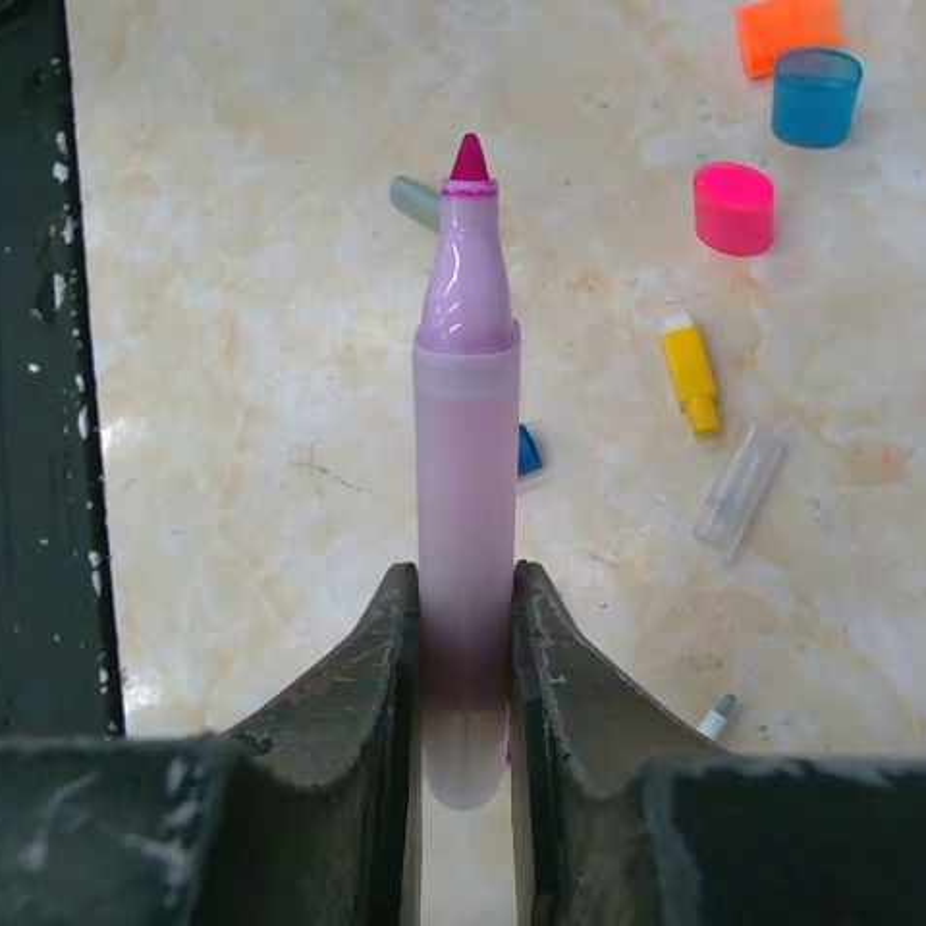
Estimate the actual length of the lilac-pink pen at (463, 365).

3.9in

